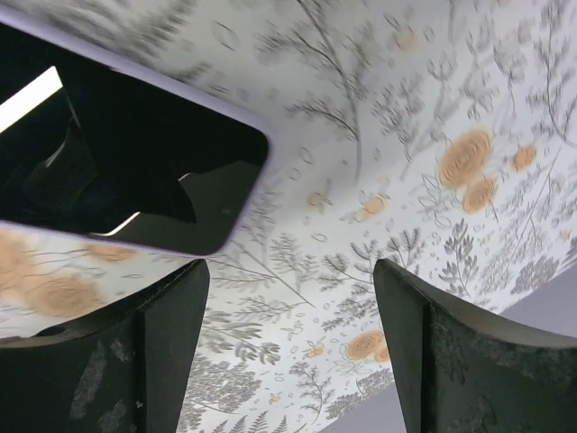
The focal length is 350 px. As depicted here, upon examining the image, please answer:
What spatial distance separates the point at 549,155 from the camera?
0.25m

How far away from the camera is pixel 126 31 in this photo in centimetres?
12.2

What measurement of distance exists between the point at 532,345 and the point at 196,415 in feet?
0.97

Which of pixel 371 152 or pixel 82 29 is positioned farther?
pixel 371 152

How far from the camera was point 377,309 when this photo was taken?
0.29 meters

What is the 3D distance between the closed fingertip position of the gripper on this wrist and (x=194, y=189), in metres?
0.06

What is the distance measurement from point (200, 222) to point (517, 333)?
141 mm

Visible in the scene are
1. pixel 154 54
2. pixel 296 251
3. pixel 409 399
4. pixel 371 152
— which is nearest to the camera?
pixel 409 399

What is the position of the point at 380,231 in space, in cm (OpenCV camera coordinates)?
(5.9, 0.7, 23.3)

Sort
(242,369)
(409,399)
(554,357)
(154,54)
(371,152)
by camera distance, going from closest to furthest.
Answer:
(554,357)
(409,399)
(154,54)
(371,152)
(242,369)

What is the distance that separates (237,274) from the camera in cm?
21.0

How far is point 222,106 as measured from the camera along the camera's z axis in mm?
149

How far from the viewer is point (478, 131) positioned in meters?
0.21

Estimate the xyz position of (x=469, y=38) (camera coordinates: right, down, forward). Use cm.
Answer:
(8.7, -9.0, 17.2)

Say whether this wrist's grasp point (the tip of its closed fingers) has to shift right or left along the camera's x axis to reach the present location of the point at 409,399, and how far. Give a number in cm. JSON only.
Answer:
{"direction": "right", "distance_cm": 3.6}

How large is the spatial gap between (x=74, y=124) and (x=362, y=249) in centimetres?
17.7

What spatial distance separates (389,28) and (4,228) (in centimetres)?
18.6

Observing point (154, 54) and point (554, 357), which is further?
point (154, 54)

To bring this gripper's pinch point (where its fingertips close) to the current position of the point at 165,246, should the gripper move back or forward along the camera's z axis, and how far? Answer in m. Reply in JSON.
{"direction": "forward", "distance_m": 0.028}

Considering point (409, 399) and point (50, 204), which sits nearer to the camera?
point (409, 399)

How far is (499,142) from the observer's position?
224 mm

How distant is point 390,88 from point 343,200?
6.5 centimetres

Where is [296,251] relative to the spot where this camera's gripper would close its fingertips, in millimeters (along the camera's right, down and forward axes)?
(4, -1, 67)

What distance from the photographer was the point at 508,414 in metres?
0.06

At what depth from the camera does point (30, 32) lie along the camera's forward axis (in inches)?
4.41

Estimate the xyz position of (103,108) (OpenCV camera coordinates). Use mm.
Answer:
(-70, -41, 130)

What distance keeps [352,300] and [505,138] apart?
0.498 ft
